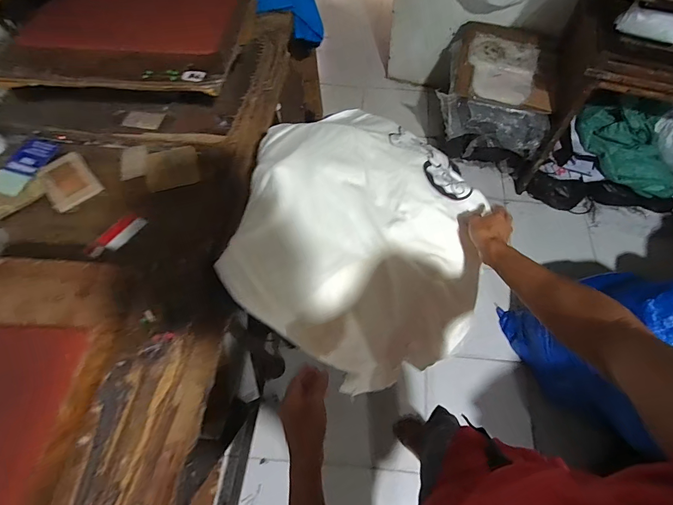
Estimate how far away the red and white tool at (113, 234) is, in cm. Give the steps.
Edge pixels: (92, 257), (139, 217)
Physical span across the view ≈ 12.4 cm
Span in pixels = √((139 - 92)² + (257 - 217)²) = 62 px
Focal length ≈ 350 px
Distance from the camera = focal length · physical span / span in pixels = 350 · 12.4 / 62 = 70.0 cm
